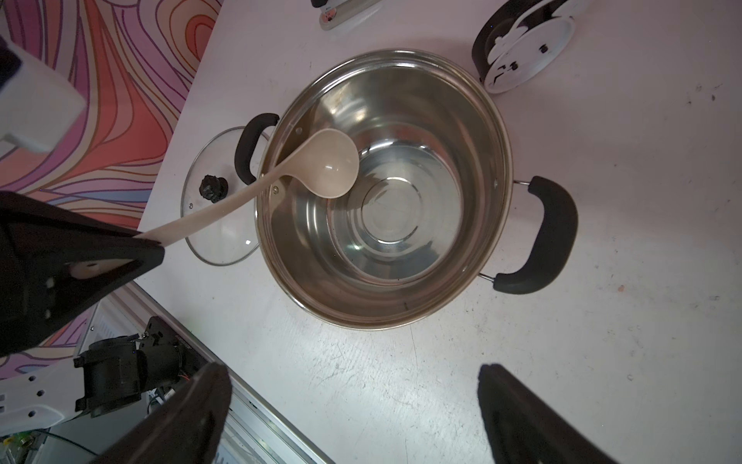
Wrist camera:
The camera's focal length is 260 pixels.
> Depth to the round black-and-white clock at <522, 48>, please. (Unit: mm)
272mm
> If I wanted my jaws lined up with the round black-and-white clock at <522, 48>, how far would I slide sideways (mm)?
169mm right
> In the wrist image, what vertical offset does the round black-and-white clock at <522, 48> have from the end effector's pointing axis (mm)?
126mm up
